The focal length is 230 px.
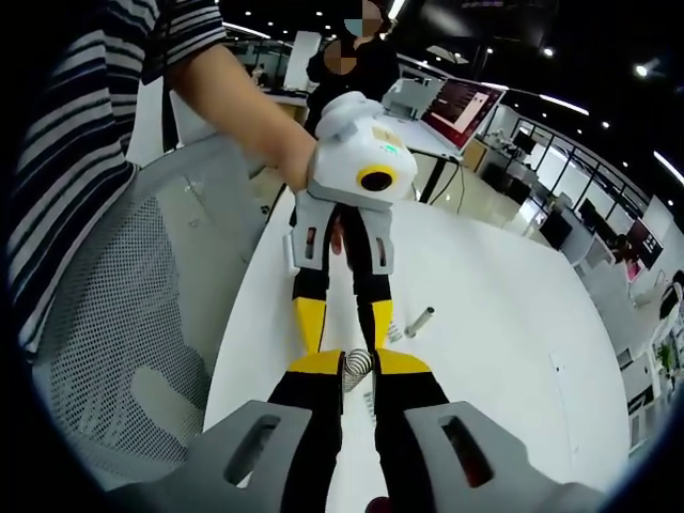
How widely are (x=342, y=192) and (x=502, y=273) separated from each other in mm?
476

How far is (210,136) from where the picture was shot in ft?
0.741

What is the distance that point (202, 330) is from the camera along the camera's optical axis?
217 mm

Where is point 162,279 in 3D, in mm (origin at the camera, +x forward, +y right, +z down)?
(175, -196, 26)

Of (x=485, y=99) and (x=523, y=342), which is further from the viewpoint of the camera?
(x=485, y=99)

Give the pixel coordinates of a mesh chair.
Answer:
(129, 322)

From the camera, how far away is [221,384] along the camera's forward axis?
7.01 inches

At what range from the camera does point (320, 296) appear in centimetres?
16.1

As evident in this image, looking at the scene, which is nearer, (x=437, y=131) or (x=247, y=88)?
(x=247, y=88)

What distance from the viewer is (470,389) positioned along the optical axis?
232 millimetres

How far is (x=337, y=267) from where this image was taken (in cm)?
34.2

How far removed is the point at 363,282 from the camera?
0.588 ft

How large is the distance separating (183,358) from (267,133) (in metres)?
0.254

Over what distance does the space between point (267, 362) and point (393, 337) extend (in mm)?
157

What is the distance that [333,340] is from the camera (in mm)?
254

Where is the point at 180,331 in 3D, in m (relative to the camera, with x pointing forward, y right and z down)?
(0.185, -0.186, 0.084)

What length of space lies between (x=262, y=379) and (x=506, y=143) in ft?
18.037

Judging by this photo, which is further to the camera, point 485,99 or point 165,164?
point 485,99
